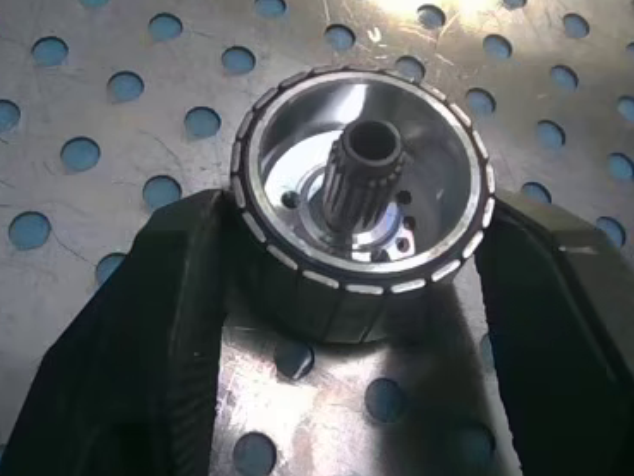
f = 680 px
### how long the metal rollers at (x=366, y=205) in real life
0.7 in or so.

